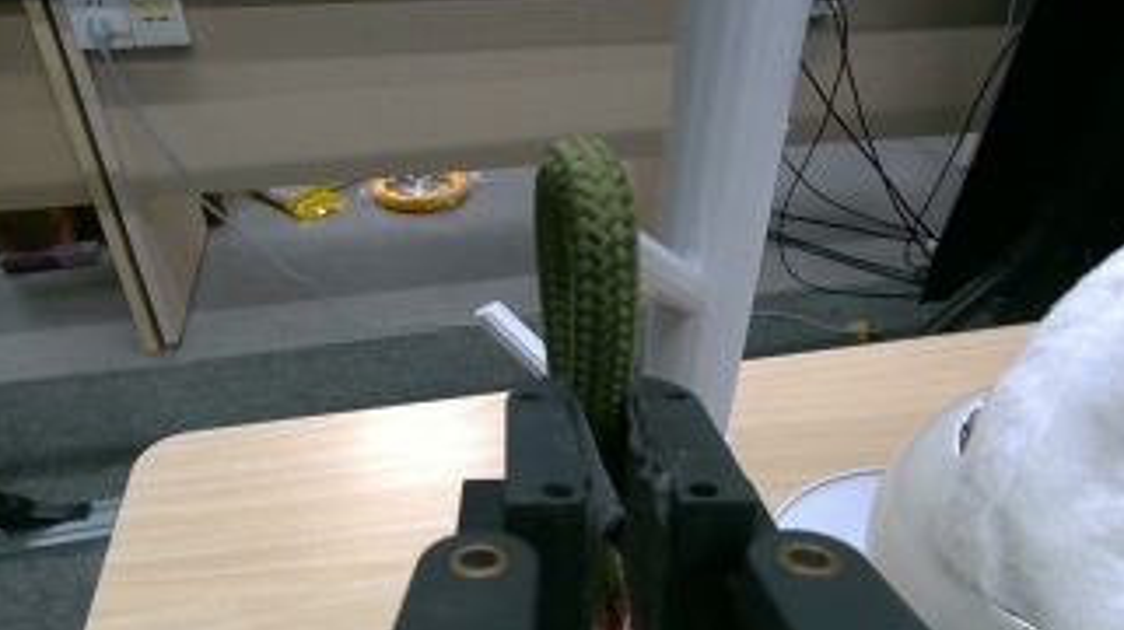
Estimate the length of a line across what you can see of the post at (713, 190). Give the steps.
Real size ~ 1.8 cm
Opposite edges: (664, 182), (767, 199)
Size in the image = sqrt((767 - 664)**2 + (199 - 182)**2) = 104 px
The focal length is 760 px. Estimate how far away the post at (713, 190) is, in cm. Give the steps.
Distance from the camera = focal length * real size / size in the image = 760 * 1.8 / 104 = 13.2 cm
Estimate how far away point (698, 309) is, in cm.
14.1
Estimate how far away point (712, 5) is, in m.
0.114
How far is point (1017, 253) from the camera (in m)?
1.323
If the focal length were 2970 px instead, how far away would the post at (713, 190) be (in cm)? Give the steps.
Distance from the camera = focal length * real size / size in the image = 2970 * 1.8 / 104 = 51.4 cm
